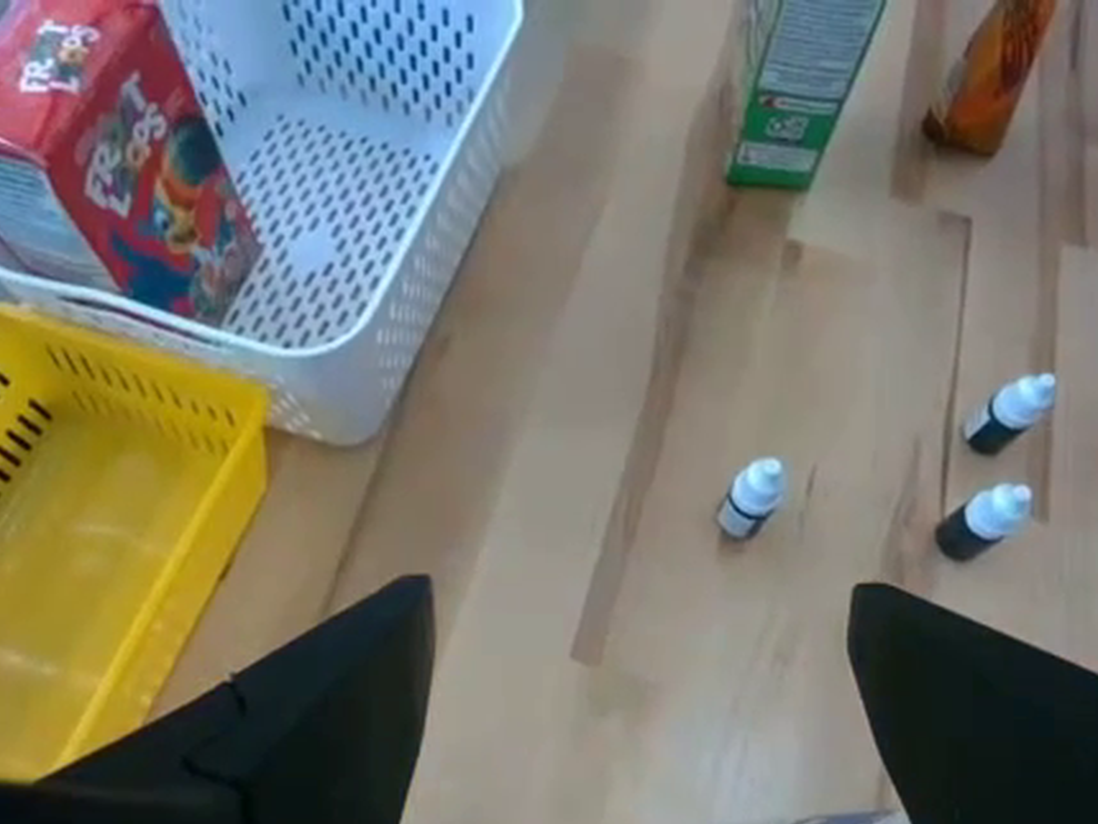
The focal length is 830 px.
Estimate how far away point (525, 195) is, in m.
0.396
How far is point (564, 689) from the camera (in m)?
0.300
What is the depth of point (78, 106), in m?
0.237
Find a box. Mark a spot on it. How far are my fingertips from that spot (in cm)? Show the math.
Where the fingertips would meet: at (647, 613), depth ≈ 11.0 cm
Box: at (65, 129), depth ≈ 23.4 cm
Forward = object depth - fingertip depth = 23.4 - 11.0 = 12.4 cm
Right of the fingertips ≈ -15.4 cm
Down from the fingertips ≈ -11.6 cm
Total distance = √(forward² + right² + down²) = √(12.4² + (-15.4)² + (-11.6)²) = 22.9 cm
